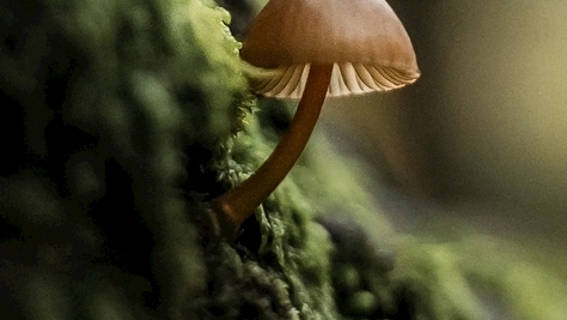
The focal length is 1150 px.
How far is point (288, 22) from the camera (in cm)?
12.7
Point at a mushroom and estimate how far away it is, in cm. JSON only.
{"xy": [316, 67], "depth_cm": 13.6}
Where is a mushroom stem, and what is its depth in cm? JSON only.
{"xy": [278, 158], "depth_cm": 12.6}
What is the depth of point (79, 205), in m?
0.11
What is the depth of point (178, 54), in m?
0.12
